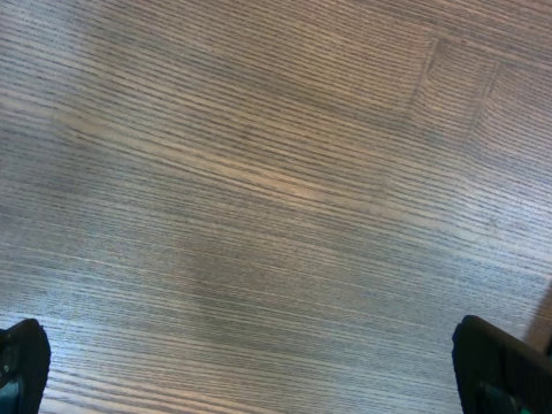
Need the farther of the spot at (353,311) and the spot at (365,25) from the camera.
It's the spot at (353,311).
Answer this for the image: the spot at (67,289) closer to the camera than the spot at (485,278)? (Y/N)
Y
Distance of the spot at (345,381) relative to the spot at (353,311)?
Approximately 0.045 metres.
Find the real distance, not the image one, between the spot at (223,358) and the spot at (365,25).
About 0.188 metres.
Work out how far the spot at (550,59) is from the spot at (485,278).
Just about 0.122 metres.
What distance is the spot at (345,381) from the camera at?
Around 0.220 metres.
